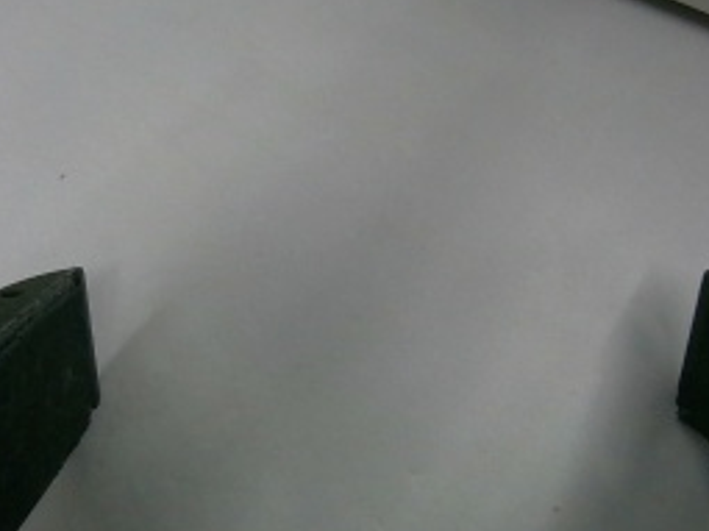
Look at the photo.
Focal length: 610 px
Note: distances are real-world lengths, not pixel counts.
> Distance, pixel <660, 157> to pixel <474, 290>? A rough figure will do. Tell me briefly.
About 5 centimeters.
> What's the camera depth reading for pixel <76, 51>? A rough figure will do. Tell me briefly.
13 centimeters or so.
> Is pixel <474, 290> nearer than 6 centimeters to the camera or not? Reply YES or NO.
NO
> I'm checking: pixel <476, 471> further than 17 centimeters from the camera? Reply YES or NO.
NO
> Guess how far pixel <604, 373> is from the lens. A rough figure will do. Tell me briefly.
Close to 10 centimeters.
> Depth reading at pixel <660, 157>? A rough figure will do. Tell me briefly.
Estimated at 12 centimeters.
